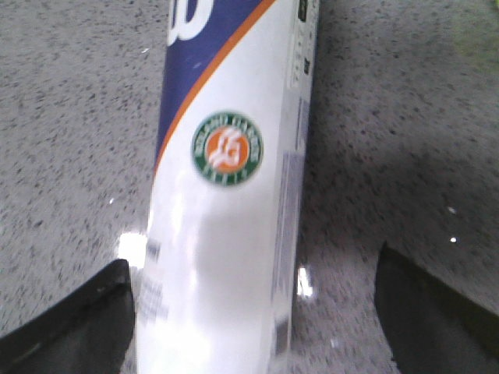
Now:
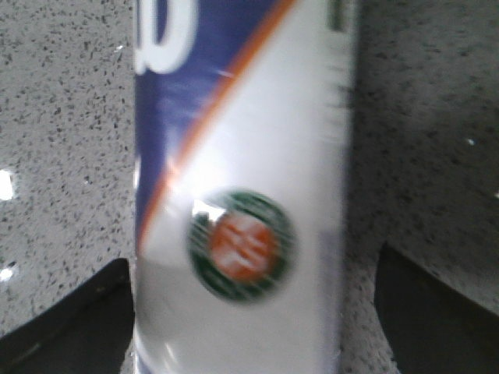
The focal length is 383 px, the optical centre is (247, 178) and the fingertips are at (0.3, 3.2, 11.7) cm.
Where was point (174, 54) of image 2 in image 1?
[197, 27]
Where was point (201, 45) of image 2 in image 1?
[218, 22]
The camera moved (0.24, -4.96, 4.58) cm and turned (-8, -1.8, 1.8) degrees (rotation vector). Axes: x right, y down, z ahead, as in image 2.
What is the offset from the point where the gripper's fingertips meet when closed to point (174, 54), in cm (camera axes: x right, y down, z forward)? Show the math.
In image 1: (197, 27)
Lens distortion: small
Without the rotation = (197, 27) rotated by (8, 1.8, -1.8) degrees = (200, -36)
Shift in y = -36 - 54 = -90 px
Pixels from centre = -36 - 178 = -214 px
Depth = (focal length × move down - pixels from centre × move ahead) / shift = (383 × (-4.96) - (-214) × 4.58) / (-90) = (-1899.68 - (-980.12)) / (-90) = -919.56 / (-90) = 10.2 cm
Right of the camera = (x - centre x) × depth / focal length = (174 - 247) × 10.2 / 383 = -1.9 cm
Down from the camera = (y - centre y) × depth / focal length = (54 - 178) × 10.2 / 383 = -3.3 cm
Offset = (right, down, depth) - fingertips = (-1.9, -3.3, 10.2) - (0.3, 3.2, 11.7) = (-2.2, -6.5, -1.5) cm
Is that point where the fingertips would close? no
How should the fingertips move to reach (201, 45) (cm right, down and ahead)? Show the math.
In image 1: (218, 22)
Lens distortion: small
Without the rotation = (218, 22) rotated by (8, 1.8, -1.8) degrees = (222, -43)
Shift in y = -43 - 45 = -88 px
Pixels from centre = -43 - 178 = -221 px
Depth = (focal length × move down - pixels from centre × move ahead) / shift = (383 × (-4.96) - (-221) × 4.58) / (-88) = (-1899.68 - (-1012.18)) / (-88) = -887.5 / (-88) = 10.1 cm
Right of the camera = (x - centre x) × depth / focal length = (201 - 247) × 10.1 / 383 = -1.2 cm
Down from the camera = (y - centre y) × depth / focal length = (45 - 178) × 10.1 / 383 = -3.5 cm
Offset = (right, down, depth) - fingertips = (-1.2, -3.5, 10.1) - (0.3, 3.2, 11.7) = (-1.5, -6.7, -1.6) cm
Is that point where the fingertips would close? no
